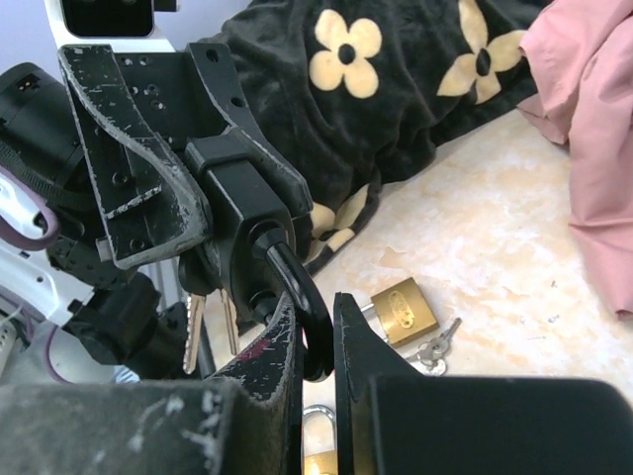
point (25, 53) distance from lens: 0.598 meters.
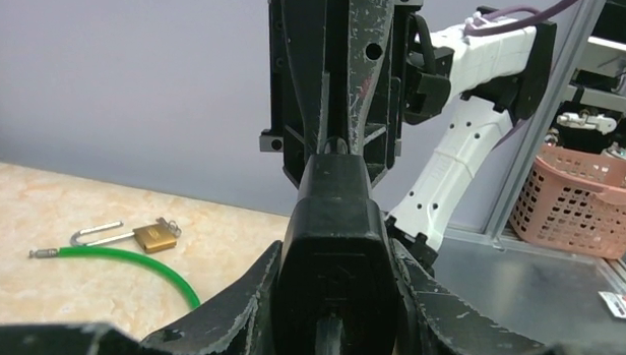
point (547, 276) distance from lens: 0.787 meters.
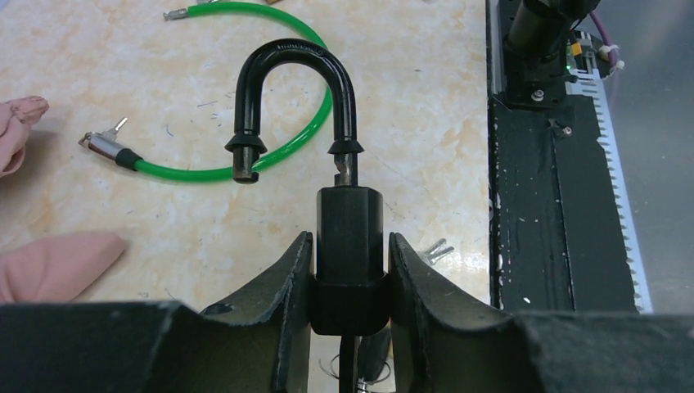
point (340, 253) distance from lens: 0.118 meters.
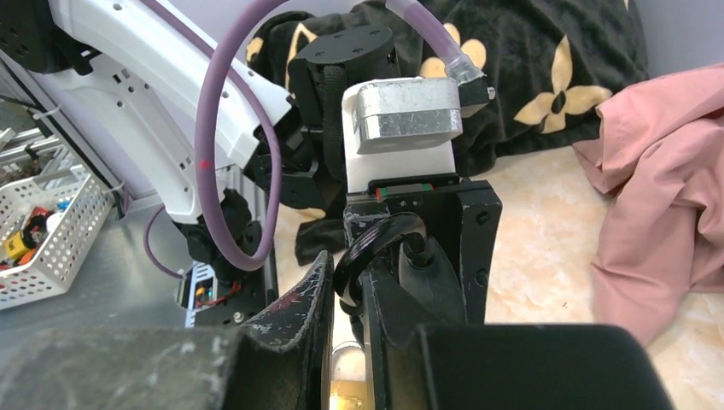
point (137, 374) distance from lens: 0.031 meters.
